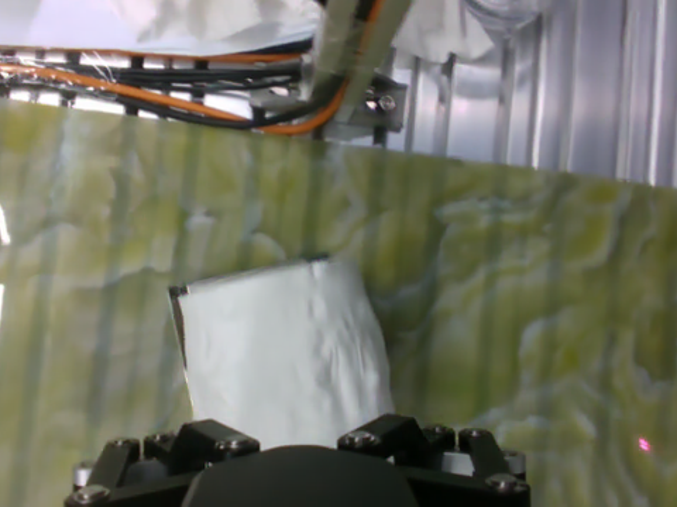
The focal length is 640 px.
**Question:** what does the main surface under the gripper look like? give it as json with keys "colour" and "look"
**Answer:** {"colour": "yellowish green", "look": "shiny and wrinkled"}

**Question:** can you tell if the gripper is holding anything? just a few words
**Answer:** not clear from this view

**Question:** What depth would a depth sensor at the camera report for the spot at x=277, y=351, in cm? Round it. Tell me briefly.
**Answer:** It's about 29 cm away.

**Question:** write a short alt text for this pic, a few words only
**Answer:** robot gripper over a white, squarish object

